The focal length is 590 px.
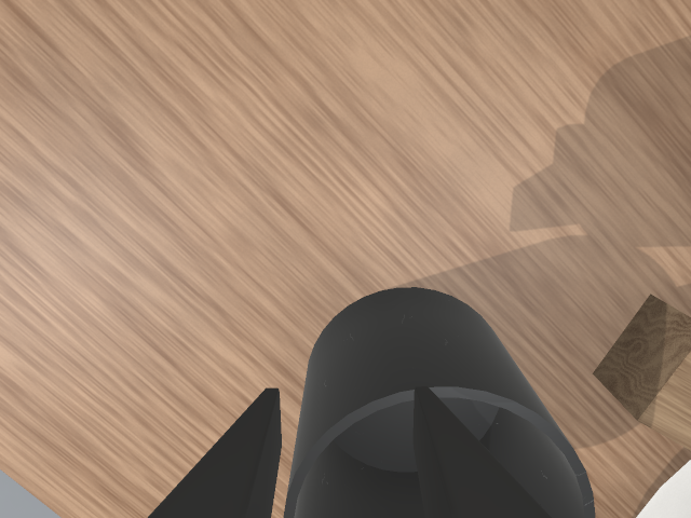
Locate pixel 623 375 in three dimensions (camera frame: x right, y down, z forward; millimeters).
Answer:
(110, 46, 232)

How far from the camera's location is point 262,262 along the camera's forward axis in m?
0.240

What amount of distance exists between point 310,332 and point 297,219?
0.049 meters

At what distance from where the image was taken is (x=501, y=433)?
0.240 metres

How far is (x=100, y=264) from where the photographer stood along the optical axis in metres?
0.241

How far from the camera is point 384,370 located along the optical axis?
0.169 meters

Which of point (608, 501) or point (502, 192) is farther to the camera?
point (608, 501)

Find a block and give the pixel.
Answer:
(653, 369)

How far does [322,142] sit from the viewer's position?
0.751 ft

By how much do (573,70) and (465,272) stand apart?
8.7 centimetres

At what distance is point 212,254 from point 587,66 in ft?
0.535

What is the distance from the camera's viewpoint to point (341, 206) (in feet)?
0.770

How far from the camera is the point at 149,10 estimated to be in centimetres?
21.8

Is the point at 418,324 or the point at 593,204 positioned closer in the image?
the point at 418,324

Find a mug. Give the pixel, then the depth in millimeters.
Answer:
(384, 373), 167 millimeters

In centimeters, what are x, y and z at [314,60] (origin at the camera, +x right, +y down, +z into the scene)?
(-1.2, -7.5, 22.2)

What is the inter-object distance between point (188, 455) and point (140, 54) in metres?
0.170

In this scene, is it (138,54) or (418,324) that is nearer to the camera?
(418,324)

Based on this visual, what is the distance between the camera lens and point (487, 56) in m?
0.221
